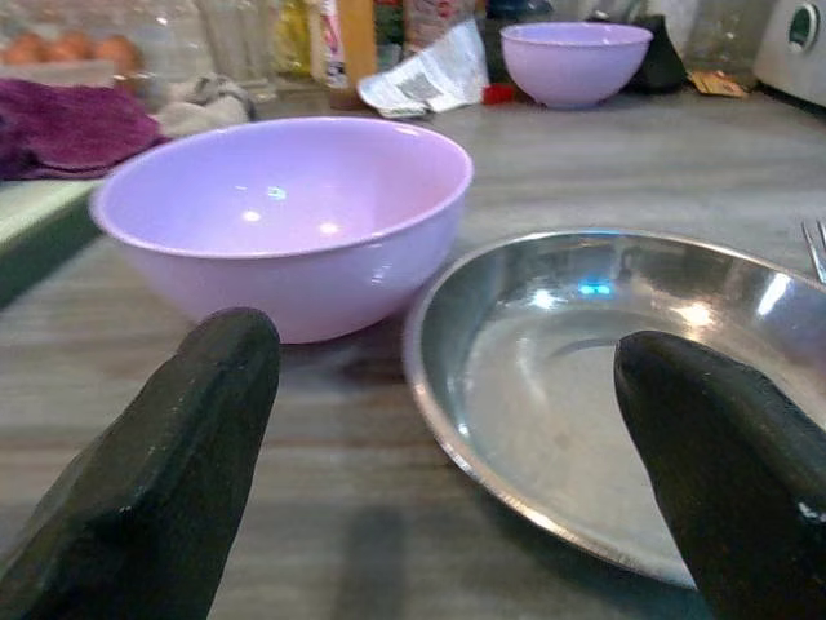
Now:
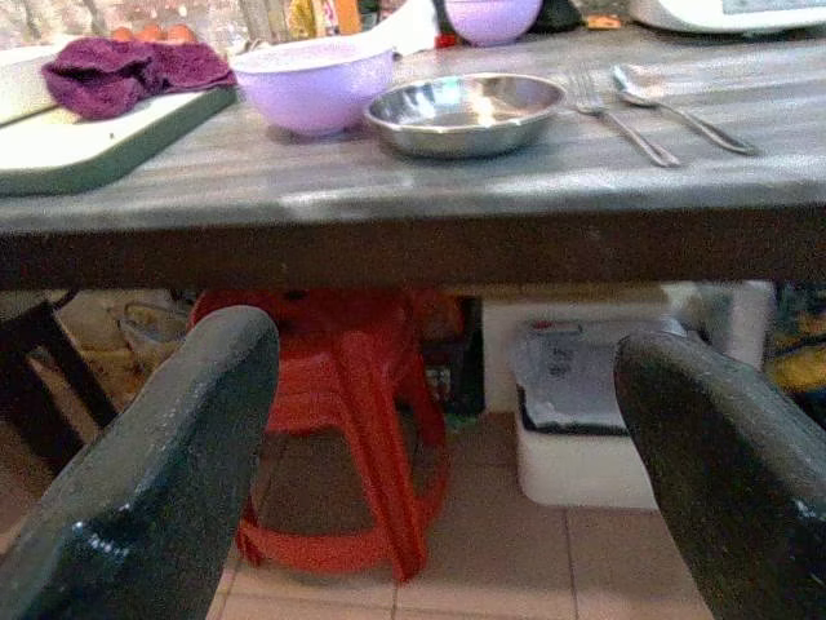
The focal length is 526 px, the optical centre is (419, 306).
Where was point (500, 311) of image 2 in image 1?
hidden
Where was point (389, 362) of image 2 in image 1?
hidden
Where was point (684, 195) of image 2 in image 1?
out of view
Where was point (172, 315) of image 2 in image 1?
hidden
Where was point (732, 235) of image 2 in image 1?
out of view
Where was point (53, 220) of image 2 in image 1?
out of view
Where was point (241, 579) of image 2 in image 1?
out of view
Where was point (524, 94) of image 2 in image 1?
[760, 303]
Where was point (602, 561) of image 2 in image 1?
out of view
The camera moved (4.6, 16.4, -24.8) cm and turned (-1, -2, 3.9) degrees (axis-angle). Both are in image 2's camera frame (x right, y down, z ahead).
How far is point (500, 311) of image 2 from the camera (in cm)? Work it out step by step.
Same point in image 1: hidden, so can't triangulate
Depth ≈ 95.7 cm
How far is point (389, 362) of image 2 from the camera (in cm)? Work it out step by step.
Same point in image 1: hidden, so can't triangulate
Depth ≈ 69.8 cm
